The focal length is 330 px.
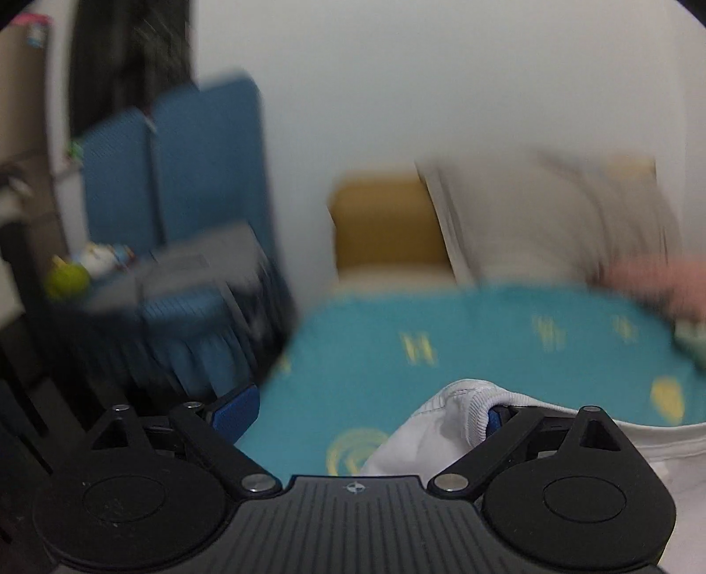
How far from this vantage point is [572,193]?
50.7 cm

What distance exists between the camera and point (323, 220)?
0.843 metres

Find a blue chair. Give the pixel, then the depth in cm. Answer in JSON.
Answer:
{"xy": [177, 177], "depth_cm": 79.6}

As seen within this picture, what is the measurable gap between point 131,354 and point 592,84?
1282 mm

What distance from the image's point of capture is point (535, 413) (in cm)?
8.7

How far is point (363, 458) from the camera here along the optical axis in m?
0.267

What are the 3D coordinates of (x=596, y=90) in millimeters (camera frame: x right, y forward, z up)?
(612, 525, 554)

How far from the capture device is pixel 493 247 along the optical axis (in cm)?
53.4

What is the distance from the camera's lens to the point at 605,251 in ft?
1.651

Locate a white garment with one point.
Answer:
(441, 424)

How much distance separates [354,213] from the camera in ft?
2.201

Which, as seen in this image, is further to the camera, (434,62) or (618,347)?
(434,62)

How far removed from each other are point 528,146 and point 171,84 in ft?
3.390

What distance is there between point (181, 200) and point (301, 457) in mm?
847

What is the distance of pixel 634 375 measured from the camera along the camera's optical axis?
1.000 feet

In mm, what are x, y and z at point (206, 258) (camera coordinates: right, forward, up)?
(-336, 681, 112)

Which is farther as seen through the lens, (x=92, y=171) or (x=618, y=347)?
(x=92, y=171)

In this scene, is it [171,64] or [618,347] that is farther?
[171,64]

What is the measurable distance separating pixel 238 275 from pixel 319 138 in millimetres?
399

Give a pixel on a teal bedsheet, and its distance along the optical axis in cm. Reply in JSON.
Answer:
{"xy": [397, 349], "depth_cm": 40.7}
